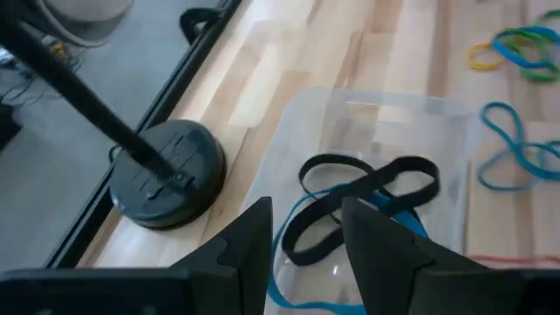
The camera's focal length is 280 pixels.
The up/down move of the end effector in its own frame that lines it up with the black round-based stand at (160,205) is 81 millimetres down.
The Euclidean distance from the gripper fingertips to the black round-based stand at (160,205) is 214 millimetres.
